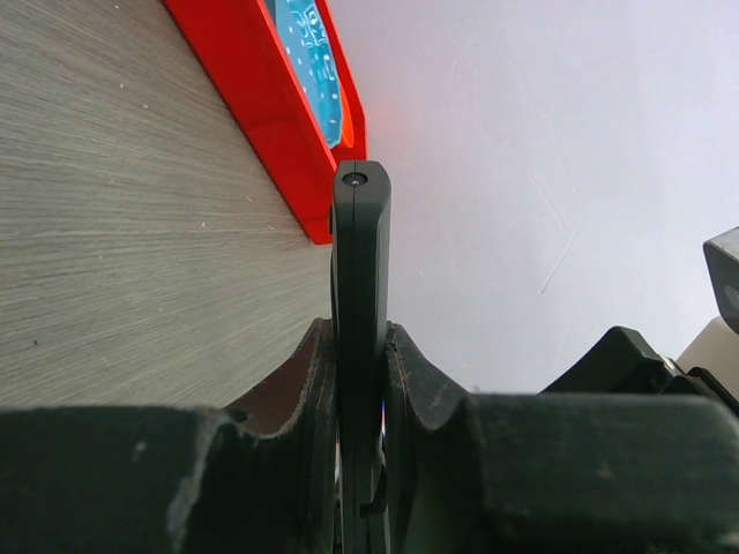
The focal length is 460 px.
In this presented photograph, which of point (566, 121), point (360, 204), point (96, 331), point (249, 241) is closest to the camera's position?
point (360, 204)

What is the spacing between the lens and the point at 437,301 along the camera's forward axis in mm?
752

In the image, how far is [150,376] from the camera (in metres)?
0.263

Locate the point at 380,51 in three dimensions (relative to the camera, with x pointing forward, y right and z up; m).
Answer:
(0.730, 0.016, 0.369)

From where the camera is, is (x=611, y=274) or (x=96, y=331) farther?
(x=611, y=274)

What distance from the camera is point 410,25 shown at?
2.352ft

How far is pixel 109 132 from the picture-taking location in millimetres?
266

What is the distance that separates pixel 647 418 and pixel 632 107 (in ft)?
2.564

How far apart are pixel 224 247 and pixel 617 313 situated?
1.991ft

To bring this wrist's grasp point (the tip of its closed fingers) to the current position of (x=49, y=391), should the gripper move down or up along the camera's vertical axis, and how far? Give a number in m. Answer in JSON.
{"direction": "down", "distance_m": 0.032}

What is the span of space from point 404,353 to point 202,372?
242 millimetres

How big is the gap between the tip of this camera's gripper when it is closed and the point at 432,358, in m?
0.634

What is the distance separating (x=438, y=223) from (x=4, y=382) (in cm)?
62.9

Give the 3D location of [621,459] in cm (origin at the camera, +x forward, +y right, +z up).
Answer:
(3.2, 1.8, -1.3)

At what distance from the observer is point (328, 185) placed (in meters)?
0.493

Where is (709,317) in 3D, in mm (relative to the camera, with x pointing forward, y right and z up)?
(677, 512, -58)

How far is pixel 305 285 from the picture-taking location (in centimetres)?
55.0

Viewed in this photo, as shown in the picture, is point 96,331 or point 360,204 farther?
point 96,331

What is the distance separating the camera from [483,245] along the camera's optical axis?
0.729 metres

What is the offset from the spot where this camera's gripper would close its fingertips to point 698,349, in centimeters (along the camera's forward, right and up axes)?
(1.8, 12.5, -0.8)

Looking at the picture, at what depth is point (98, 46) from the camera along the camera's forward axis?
27.0 cm

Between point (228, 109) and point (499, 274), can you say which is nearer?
point (228, 109)

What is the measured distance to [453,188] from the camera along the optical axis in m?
0.730

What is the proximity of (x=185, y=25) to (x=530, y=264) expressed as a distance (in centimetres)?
56.9

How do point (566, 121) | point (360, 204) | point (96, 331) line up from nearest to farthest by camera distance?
point (360, 204), point (96, 331), point (566, 121)

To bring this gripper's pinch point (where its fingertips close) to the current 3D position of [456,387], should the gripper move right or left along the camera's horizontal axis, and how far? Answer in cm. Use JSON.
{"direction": "right", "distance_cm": 2.1}
